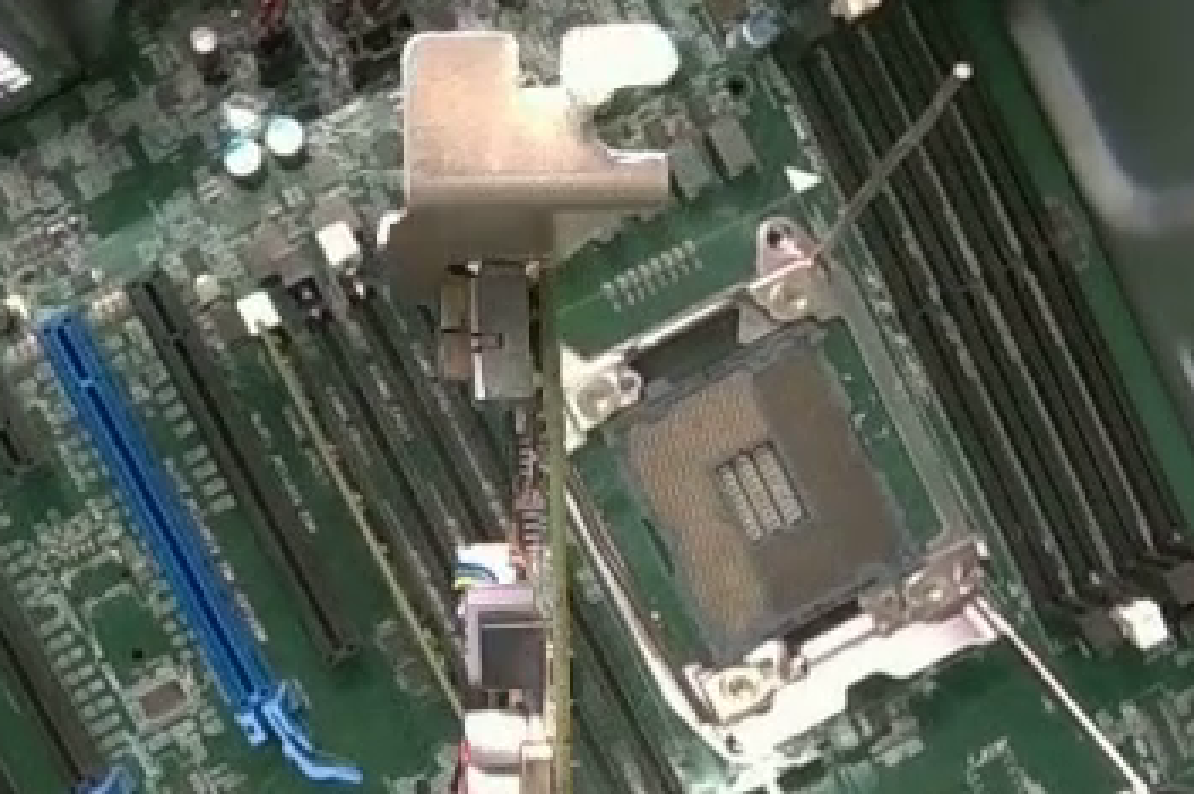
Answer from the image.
the bare CPU socket breadth: 4.8 centimeters
